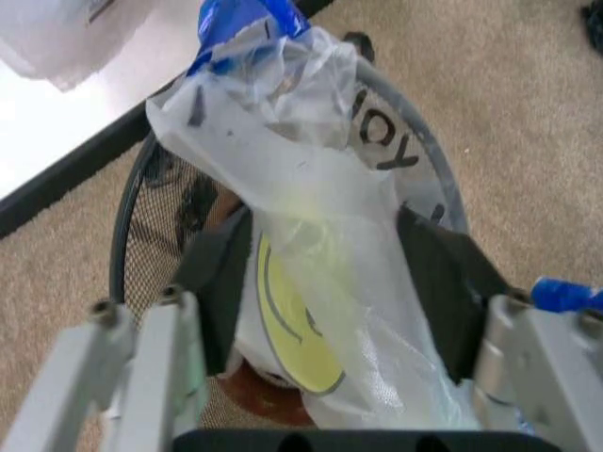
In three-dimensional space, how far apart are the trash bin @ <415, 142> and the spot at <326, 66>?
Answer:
7.4 centimetres
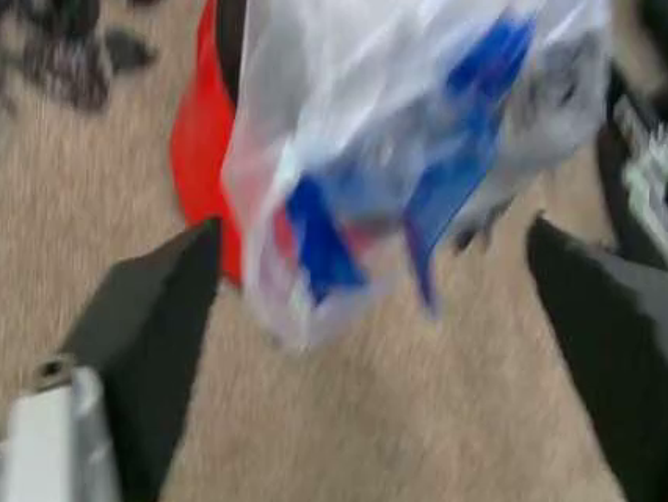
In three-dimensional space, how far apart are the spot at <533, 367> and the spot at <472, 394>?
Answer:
10.6 centimetres
